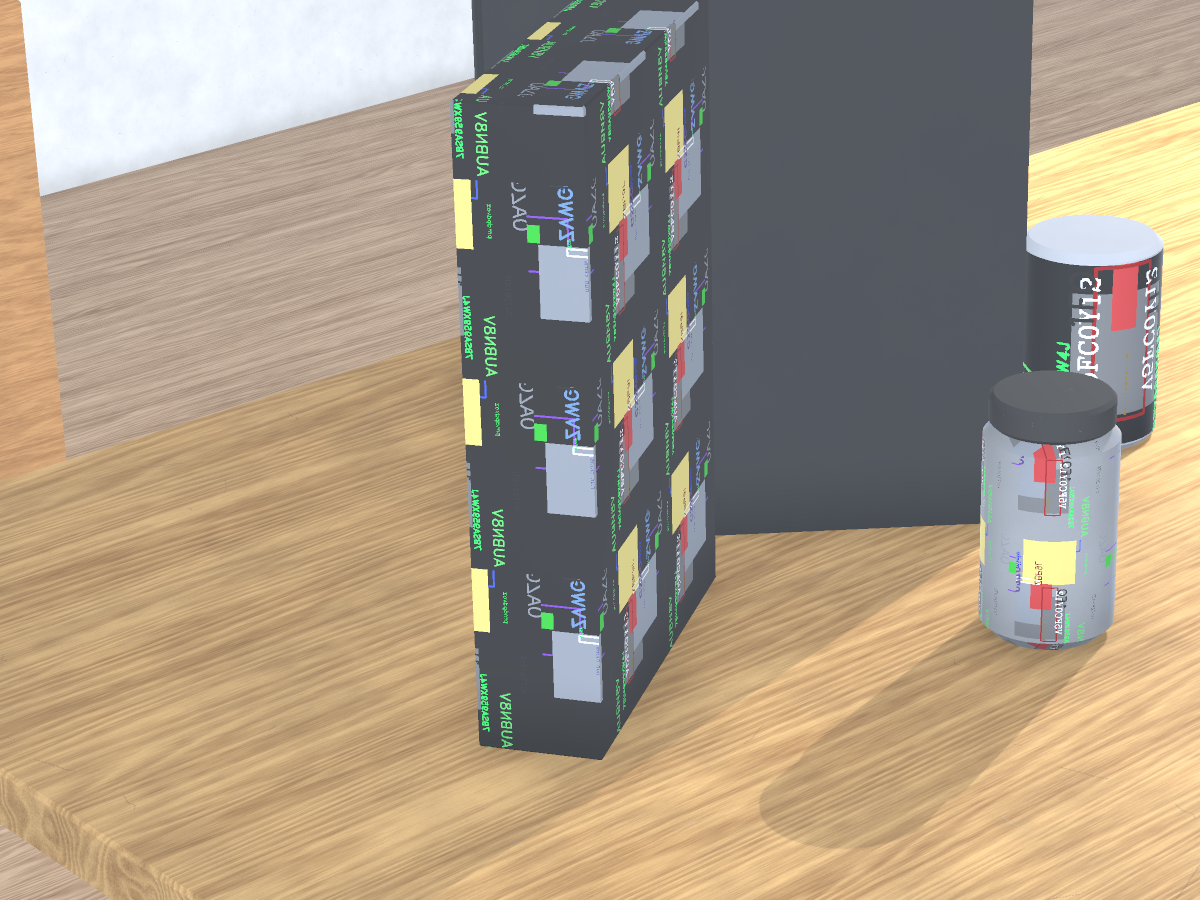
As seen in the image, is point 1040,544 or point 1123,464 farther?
point 1123,464

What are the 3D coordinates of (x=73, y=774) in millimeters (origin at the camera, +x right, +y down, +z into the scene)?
(-225, 139, 1305)

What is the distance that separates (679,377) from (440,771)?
212 mm

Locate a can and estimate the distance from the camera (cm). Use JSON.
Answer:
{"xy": [1097, 309], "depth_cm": 157.2}

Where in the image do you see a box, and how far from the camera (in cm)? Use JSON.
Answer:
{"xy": [586, 364], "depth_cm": 123.5}

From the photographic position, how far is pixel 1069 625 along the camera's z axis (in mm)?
1380

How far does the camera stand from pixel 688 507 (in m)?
1.41

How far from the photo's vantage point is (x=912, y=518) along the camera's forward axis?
59.91 inches

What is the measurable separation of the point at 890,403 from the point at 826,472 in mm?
47

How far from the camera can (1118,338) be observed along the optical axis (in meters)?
1.58

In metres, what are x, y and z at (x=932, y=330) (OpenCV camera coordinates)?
(0.162, -0.058, 1.484)

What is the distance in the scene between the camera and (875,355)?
1488 mm

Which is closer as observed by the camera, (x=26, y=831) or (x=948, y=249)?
(x=26, y=831)

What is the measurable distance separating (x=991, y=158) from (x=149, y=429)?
2.23m

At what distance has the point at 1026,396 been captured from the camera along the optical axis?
1365 millimetres

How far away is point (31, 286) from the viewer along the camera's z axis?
298.8 centimetres

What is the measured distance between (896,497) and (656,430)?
0.22 metres

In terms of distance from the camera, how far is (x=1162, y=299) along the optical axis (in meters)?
1.82

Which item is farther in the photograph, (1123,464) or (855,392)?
(1123,464)
